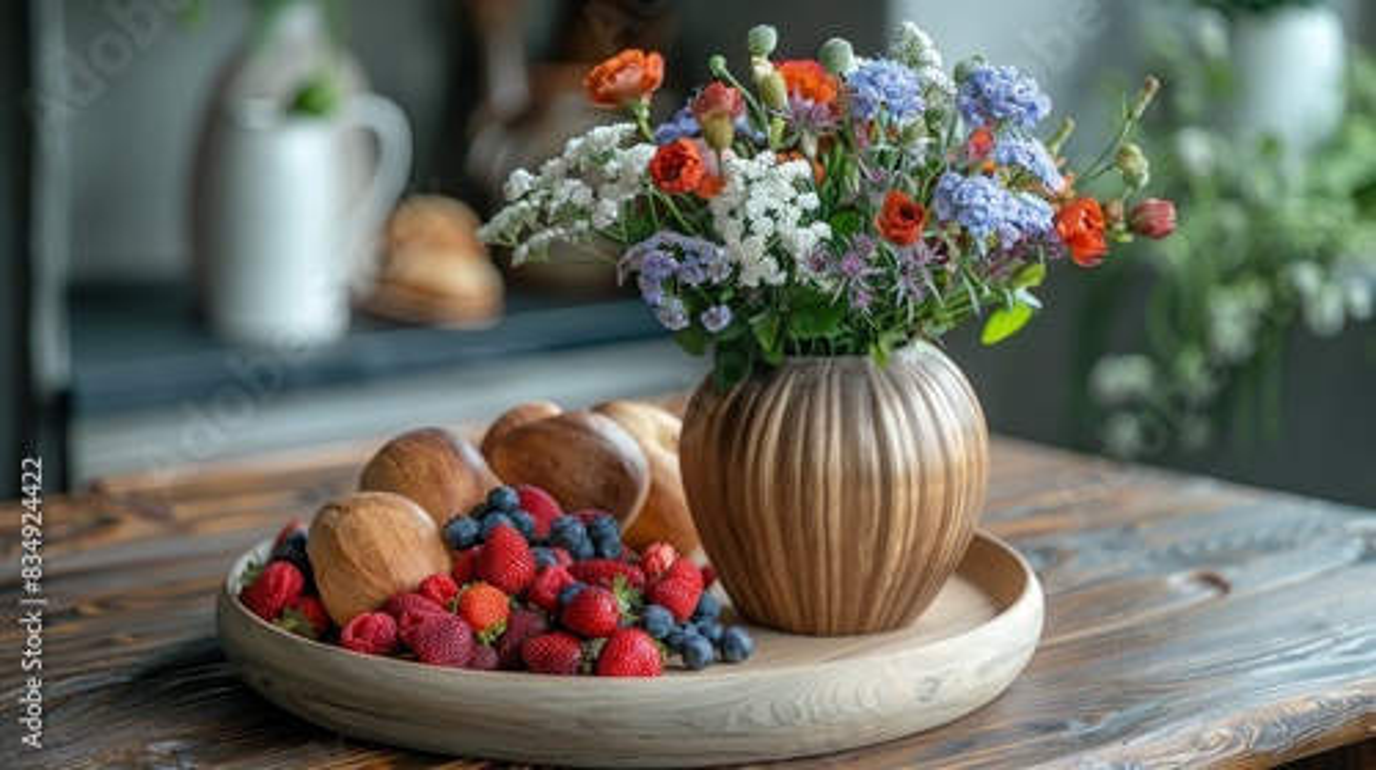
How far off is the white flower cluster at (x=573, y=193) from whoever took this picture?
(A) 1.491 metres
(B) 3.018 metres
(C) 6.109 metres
A
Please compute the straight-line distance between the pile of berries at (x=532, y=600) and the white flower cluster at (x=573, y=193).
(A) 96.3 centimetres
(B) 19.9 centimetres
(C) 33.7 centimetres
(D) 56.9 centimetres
B
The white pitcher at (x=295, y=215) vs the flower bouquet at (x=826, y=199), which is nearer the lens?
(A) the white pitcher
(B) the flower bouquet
B
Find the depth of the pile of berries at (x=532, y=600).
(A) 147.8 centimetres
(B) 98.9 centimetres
A
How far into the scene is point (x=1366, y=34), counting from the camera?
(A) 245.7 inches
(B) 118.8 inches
B
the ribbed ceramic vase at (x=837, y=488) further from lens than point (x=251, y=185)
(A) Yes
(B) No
B
